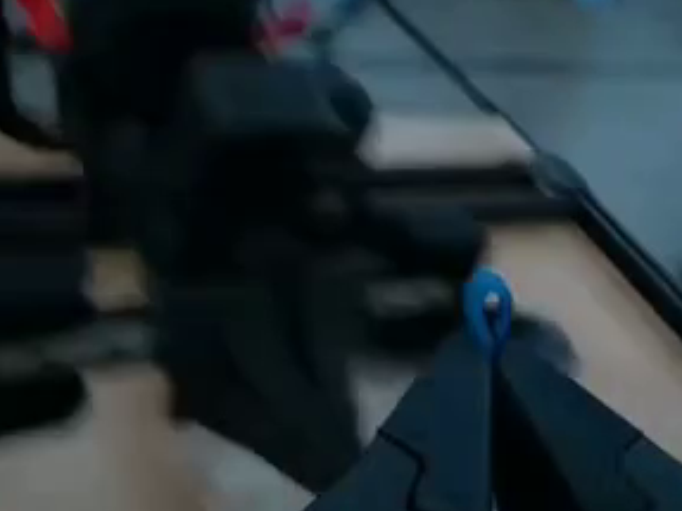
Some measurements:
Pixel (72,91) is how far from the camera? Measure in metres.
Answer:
0.318
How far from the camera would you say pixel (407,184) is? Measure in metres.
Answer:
0.639
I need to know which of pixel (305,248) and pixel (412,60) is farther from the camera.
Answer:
pixel (412,60)
